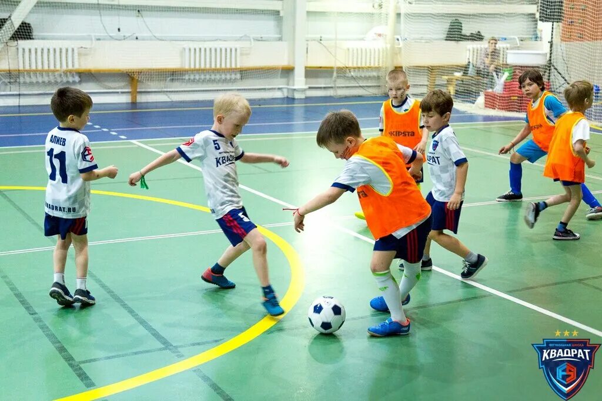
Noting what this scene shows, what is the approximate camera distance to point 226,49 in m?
20.2

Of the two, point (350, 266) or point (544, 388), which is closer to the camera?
point (544, 388)

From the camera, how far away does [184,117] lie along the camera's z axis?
16.4 meters

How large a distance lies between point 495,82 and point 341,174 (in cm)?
1699

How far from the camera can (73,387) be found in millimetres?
3869

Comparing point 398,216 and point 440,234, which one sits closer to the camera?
point 398,216

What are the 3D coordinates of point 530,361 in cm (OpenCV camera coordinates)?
(142, 100, 429)

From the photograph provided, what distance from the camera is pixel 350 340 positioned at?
15.2ft

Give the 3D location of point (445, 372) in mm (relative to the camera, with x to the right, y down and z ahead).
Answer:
(865, 1026, 4145)

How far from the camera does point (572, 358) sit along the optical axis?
433 cm

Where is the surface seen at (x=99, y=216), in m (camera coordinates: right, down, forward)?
(-2.21, 0.18, 7.63)

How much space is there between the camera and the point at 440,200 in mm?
5676

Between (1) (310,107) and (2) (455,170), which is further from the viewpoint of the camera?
(1) (310,107)

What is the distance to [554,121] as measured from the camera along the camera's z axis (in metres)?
8.19

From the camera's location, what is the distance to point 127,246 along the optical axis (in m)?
6.62

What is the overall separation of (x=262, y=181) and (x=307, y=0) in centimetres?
1293

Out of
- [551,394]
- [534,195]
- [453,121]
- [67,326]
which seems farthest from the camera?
[453,121]

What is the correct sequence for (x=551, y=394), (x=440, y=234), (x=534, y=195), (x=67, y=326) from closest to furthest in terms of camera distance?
(x=551, y=394), (x=67, y=326), (x=440, y=234), (x=534, y=195)

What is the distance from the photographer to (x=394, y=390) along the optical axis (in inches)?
154

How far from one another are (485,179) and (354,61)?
41.7 ft

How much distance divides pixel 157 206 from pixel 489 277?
401cm

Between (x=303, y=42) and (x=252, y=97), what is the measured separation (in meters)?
2.25

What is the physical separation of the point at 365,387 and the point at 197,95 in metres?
17.3
